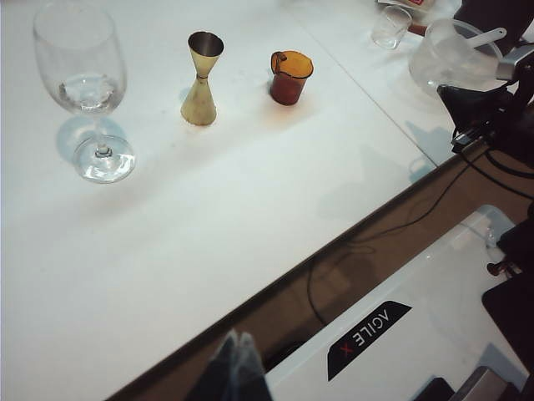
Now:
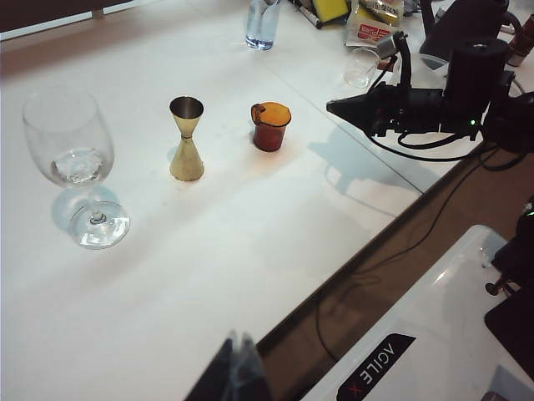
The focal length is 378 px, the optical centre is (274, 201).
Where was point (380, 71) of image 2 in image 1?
[411, 34]
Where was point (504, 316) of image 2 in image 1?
[502, 297]
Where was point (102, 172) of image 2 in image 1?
[112, 102]
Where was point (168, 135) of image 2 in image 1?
[182, 75]
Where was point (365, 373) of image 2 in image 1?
[357, 335]
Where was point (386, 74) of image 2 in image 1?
[417, 38]
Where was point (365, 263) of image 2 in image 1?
[362, 233]
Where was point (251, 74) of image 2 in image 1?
[274, 20]
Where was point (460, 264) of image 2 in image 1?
[465, 241]
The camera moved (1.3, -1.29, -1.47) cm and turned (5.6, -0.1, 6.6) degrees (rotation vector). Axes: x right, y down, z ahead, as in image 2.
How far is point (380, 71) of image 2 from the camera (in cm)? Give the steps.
Same point in image 1: (411, 34)
Lens distortion: small
Corrected for the turn = (411, 34) rotated by (-5.6, 0.1, -6.6) degrees = (389, 62)
Parallax in x = 389 − 380 = 9 px, too small to triangulate
Depth ≈ 83.5 cm
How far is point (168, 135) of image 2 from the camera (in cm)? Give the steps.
Same point in image 1: (182, 75)
Lens distortion: small
Corrected for the turn = (182, 75) rotated by (-5.6, 0.1, -6.6) degrees = (174, 126)
Parallax in y = 126 − 135 = -9 px, too small to triangulate
Depth ≈ 63.1 cm
